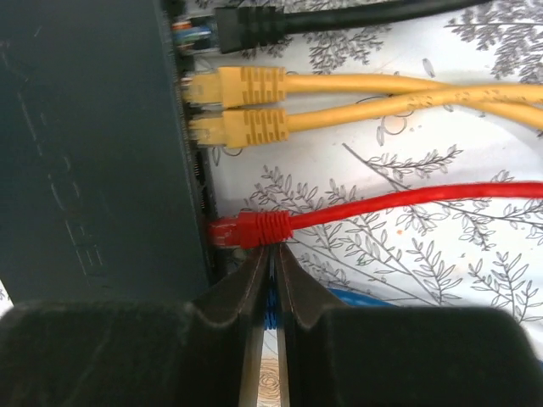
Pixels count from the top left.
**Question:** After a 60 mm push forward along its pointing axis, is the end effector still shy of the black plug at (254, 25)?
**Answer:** No.

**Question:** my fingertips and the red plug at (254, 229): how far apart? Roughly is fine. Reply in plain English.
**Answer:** Estimated at 22 mm.

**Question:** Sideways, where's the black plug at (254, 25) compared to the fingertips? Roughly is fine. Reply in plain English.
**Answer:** Roughly 4 mm left for the black plug at (254, 25).

